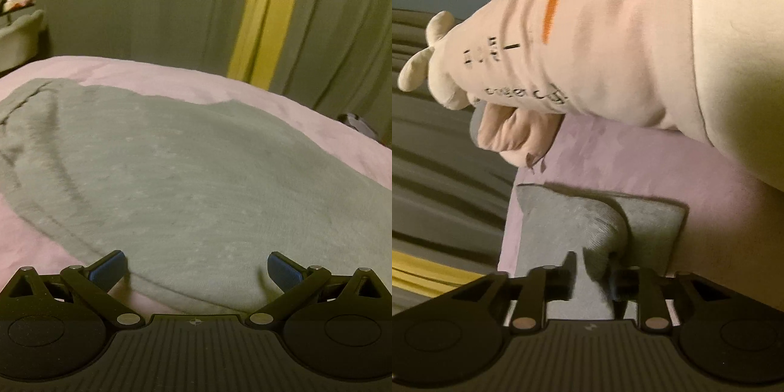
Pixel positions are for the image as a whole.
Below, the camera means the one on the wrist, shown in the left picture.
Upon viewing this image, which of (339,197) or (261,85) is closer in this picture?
(339,197)

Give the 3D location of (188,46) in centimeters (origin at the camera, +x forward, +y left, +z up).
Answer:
(103.8, 4.4, 82.5)

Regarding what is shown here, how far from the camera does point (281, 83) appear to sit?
103.9 cm

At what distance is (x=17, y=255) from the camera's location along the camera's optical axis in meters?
0.178

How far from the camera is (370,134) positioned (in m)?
1.021

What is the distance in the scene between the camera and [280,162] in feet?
0.790

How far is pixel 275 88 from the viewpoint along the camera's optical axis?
1.071 meters

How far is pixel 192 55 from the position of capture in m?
1.074

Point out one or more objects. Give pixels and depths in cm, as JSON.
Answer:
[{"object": "yellow strip", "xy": [257, 36], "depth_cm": 90.7}]

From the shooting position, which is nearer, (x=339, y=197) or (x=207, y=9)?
(x=339, y=197)

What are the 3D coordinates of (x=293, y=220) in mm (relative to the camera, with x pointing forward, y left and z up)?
(201, -94, -23)

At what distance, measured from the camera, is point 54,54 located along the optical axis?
1149 mm

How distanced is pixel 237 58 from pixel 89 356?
127.8 centimetres

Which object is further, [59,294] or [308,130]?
[308,130]

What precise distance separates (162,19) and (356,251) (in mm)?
1317

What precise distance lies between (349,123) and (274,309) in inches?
53.87

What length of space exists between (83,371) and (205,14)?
129.7cm

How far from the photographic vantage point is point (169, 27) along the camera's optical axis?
0.967 m
